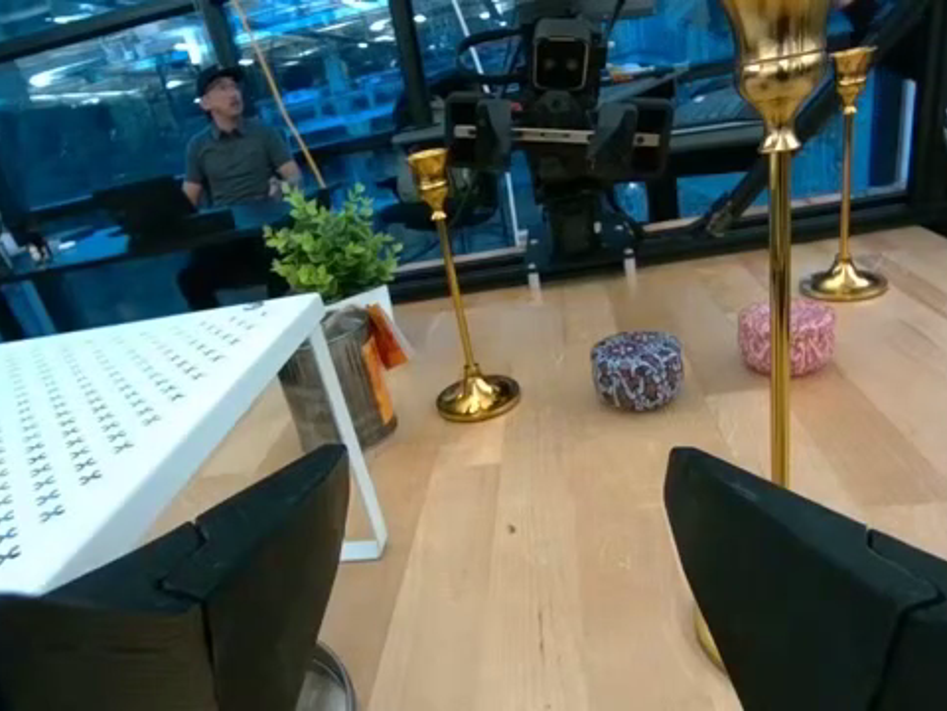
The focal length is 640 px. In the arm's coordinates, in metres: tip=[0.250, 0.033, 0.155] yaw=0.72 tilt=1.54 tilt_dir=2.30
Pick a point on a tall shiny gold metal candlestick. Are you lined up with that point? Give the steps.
Tall shiny gold metal candlestick: pixel (482, 395)
Spot straight below the gripper: below the picture
Offset right in the picture: about -0.011 m
Offset up in the picture: about 0.361 m
Picture right, in the arm's axes = (cos(yaw), sin(yaw)) = (cos(0.72), sin(0.72)) = (0.752, 0.659)
Picture up, in the arm's axes = (-sin(yaw), cos(yaw)) = (-0.659, 0.752)
Move = offset right * picture right + offset up * picture up = -0.011 * (0.752, 0.659) + 0.361 * (-0.659, 0.752) = (-0.246, 0.264) m
New position = tip + move = (0.250, 0.033) + (-0.246, 0.264) = (0.004, 0.297) m
Length of the move = sqrt((-0.246)^2 + 0.264^2) = 0.361 m
Lined up (within 0.02 m)? 0.361 >= 0.02, so no
